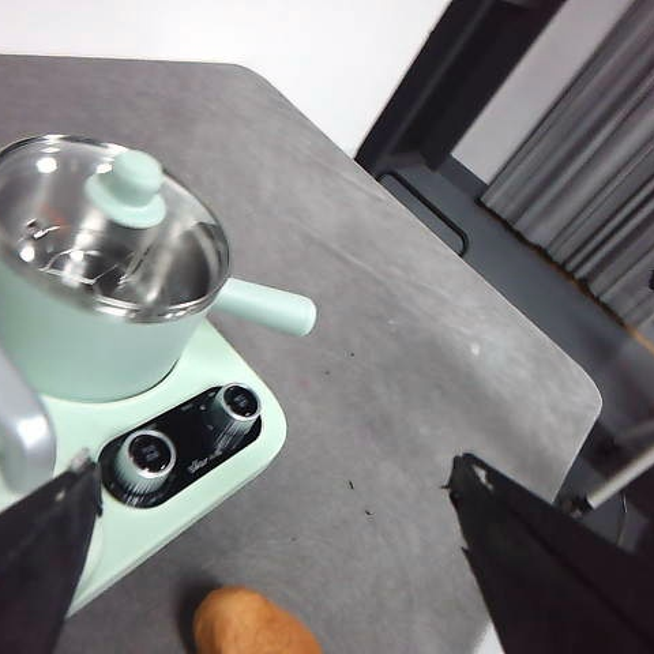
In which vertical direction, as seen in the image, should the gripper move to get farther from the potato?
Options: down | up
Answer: up
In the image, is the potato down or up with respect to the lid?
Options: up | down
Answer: down
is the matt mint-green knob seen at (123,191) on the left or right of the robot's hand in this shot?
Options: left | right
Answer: left
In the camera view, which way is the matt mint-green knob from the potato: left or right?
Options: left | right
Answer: left
